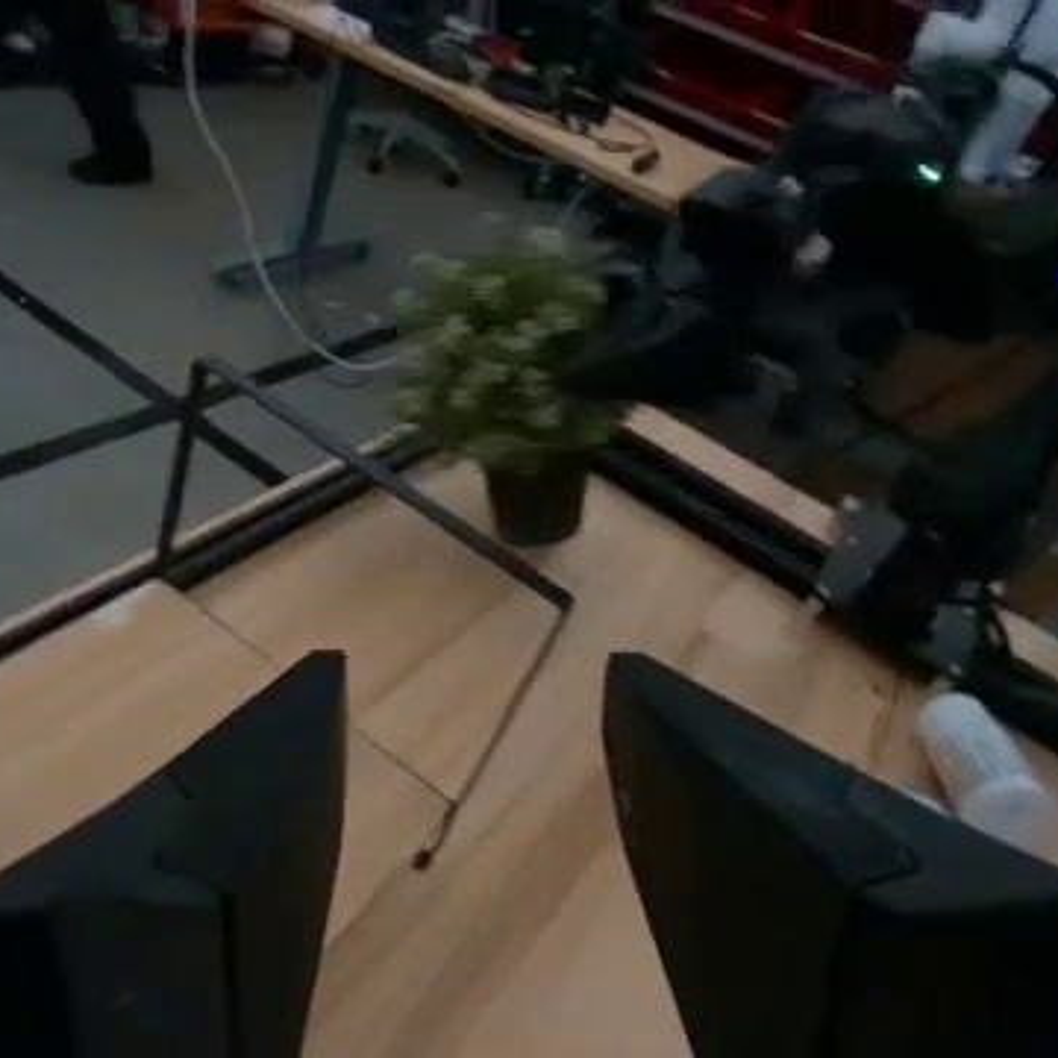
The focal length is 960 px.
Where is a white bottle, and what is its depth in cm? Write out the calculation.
Pixel: (994, 792)
Endpoints: (949, 797), (1018, 753)
Apparent size = √((1018 - 949)² + (797 - 753)²) = 82 px
Actual size ≈ 5.0 cm
Distance from the camera = focal length × actual size / apparent size = 960 × 5.0 / 82 = 58.5 cm
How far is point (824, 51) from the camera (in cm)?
392.2
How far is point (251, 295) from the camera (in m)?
2.815
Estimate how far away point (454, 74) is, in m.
2.381
